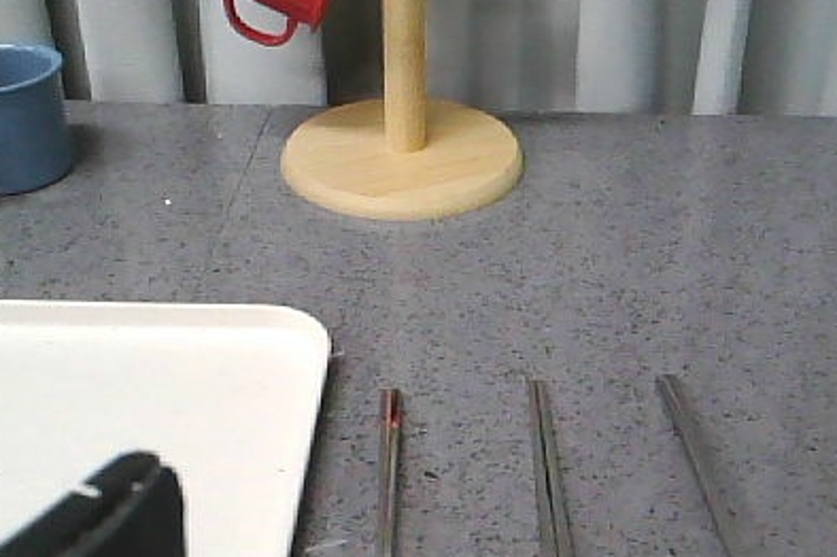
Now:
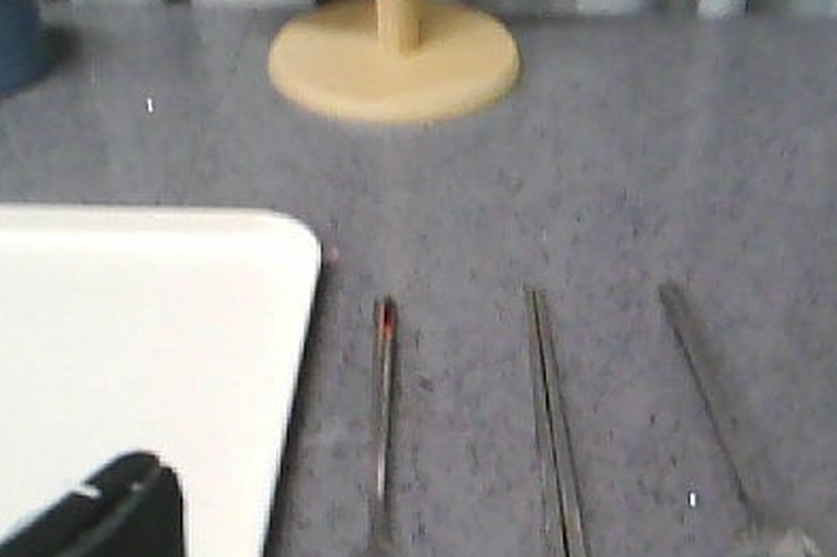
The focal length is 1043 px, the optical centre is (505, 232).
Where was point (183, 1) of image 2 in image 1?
[201, 101]
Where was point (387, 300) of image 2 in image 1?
[394, 392]
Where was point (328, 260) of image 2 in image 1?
[336, 354]
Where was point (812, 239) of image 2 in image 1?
[805, 332]
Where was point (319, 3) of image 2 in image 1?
[331, 102]
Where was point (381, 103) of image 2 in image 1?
[389, 199]
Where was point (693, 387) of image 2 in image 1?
[691, 479]
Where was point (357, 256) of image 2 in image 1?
[365, 349]
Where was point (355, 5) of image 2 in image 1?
[365, 104]
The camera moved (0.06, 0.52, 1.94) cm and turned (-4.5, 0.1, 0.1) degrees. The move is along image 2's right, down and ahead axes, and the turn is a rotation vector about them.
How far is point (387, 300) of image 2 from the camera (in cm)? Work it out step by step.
In image 1: (394, 392)
Lens distortion: small
Without the rotation = (394, 392) rotated by (4.5, -0.1, -0.1) degrees = (393, 309)
Disparity in y = 309 - 300 = 9 px, too small to triangulate
Depth by eye ≈ 44.8 cm
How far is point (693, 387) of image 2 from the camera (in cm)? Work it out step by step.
In image 1: (691, 479)
Lens distortion: small
Without the rotation = (691, 479) rotated by (4.5, -0.1, -0.1) degrees = (687, 394)
Disparity in y = 394 - 387 = 7 px, too small to triangulate
Depth by eye ≈ 41.8 cm
